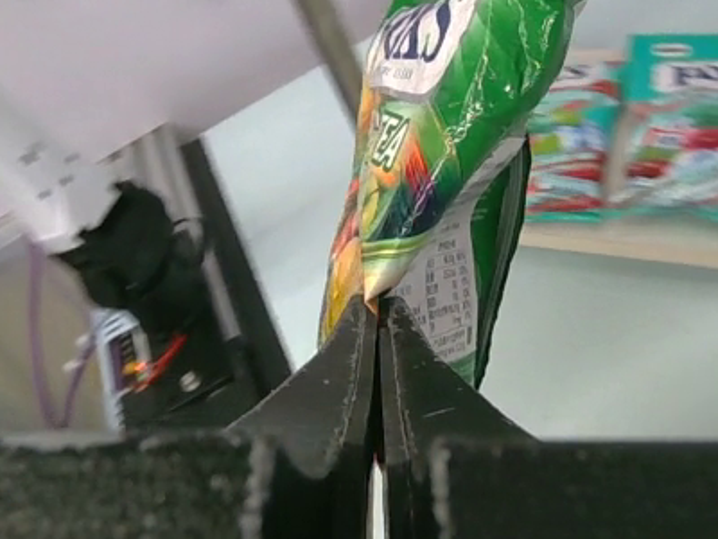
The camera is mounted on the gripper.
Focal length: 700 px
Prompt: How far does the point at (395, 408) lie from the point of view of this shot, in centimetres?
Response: Somewhere near 8.5 cm.

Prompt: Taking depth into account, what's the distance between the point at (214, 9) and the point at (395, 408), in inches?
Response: Best guess: 31.0 in.

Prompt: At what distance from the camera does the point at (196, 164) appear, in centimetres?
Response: 80.3 cm or so.

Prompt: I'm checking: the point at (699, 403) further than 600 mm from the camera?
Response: No.

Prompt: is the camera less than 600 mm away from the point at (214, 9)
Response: No.

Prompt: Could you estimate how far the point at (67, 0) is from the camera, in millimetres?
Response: I'd say 728 mm.

